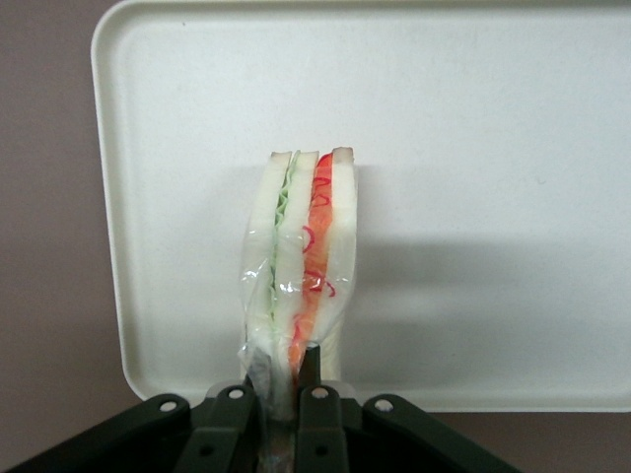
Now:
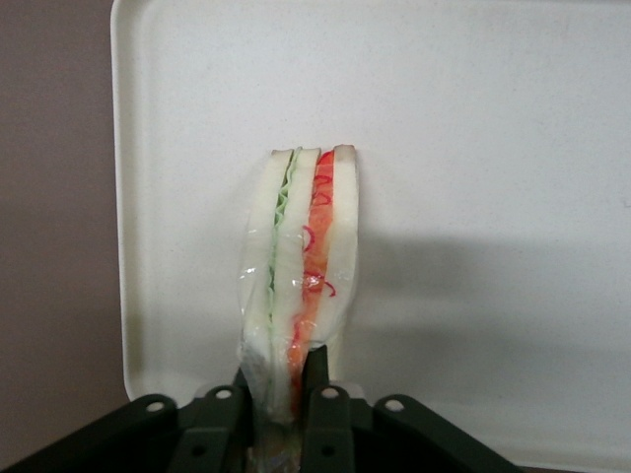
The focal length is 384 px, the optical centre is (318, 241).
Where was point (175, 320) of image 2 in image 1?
[166, 311]
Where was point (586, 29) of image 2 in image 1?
[488, 41]
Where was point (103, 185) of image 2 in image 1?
[92, 197]
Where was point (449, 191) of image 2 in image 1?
[392, 180]
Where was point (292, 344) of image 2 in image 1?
moved
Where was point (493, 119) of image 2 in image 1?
[423, 118]
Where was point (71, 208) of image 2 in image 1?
[65, 219]
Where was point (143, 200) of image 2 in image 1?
[130, 207]
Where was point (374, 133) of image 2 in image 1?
[325, 136]
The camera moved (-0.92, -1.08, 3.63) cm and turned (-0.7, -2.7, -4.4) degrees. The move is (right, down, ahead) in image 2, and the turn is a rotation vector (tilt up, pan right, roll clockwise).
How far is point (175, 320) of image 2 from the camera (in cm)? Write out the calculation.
Match in image 1: (166, 311)
Lens distortion: small
With the camera's turn undone = (166, 311) rotated by (0.7, 2.7, 4.4) degrees = (182, 294)
Shift in y = 294 - 320 = -26 px
Pixels from centre = 294 - 241 = 53 px
Depth = (focal length * move down - pixels from centre * move ahead) / shift = (384 * (-1.08) - 53 * 3.63) / (-26) = (-414.72 - 192.39) / (-26) = -607.11 / (-26) = 23.4 cm
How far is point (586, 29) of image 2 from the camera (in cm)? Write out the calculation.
Match in image 1: (488, 41)
Lens distortion: small
With the camera's turn undone = (488, 41) rotated by (0.7, 2.7, 4.4) degrees = (527, 45)
Shift in x = 527 - 586 = -59 px
Pixels from centre = 527 - 318 = 209 px
Depth = (focal length * move right - pixels from centre * move ahead) / shift = (384 * (-0.92) - 209 * 3.63) / (-59) = (-353.28 - 758.67) / (-59) = -1111.95 / (-59) = 18.8 cm
